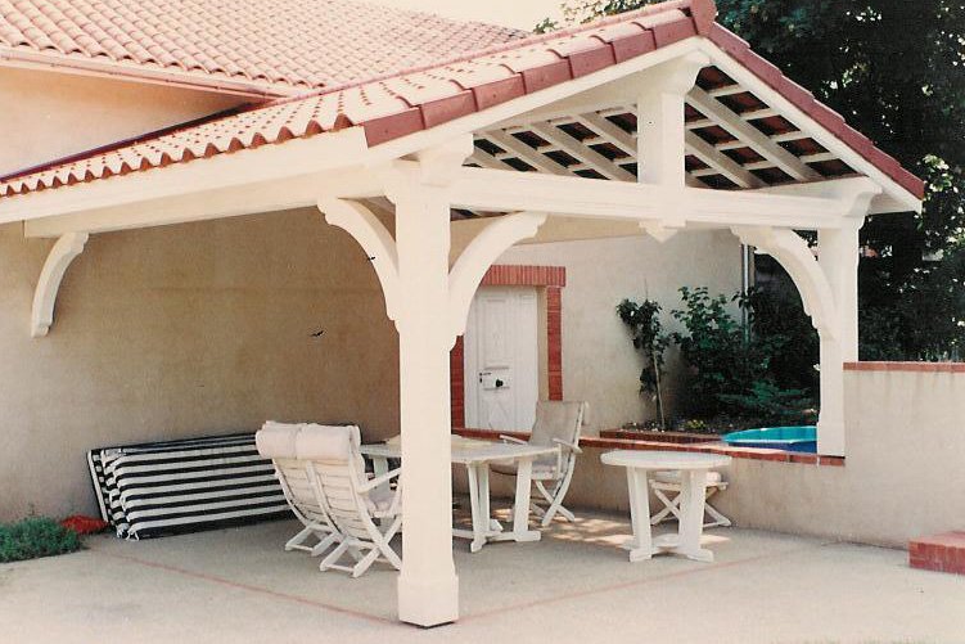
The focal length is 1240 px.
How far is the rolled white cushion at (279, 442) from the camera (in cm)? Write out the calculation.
Edge pixels: (255, 436), (296, 436)
Actual size ~ 27.9 cm
Apparent size = 296 - 255 = 41 px
Depth = focal length * actual size / apparent size = 1240 * 27.9 / 41 = 843.8 cm
